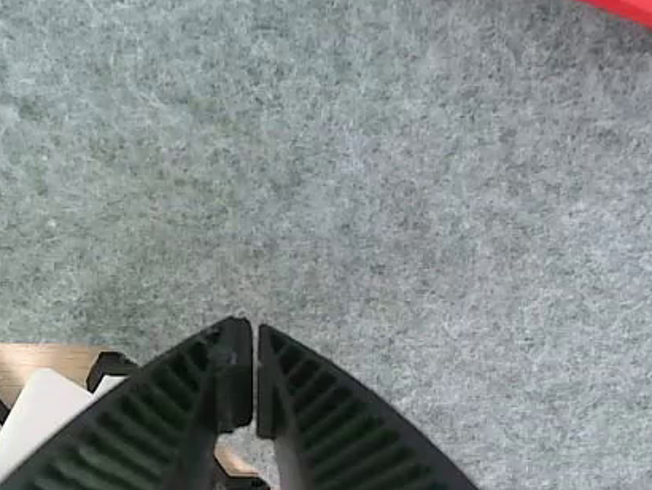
<question>Going by depth from the camera, is the surface at (399, 385) the nearer one relative to the surface at (150, 182)? (yes/no)</question>
<answer>no</answer>
<question>Say whether the surface at (126, 73) is located less than 100 millimetres from the camera that shot this. (yes/no)</question>
<answer>no</answer>
<question>In three-dimensional space, how far apart are the surface at (399, 385) and the surface at (126, 73)?</question>
<answer>134 millimetres</answer>
<question>How far back from the lens is the surface at (584, 322)?</question>
<answer>240 millimetres</answer>
<question>Could you tell me how far apart the surface at (531, 471) and the surface at (584, 322) really are?</question>
<answer>63 millimetres</answer>
<question>How far away does the surface at (531, 471) sit from the point where this was shot?</question>
<answer>265 millimetres</answer>
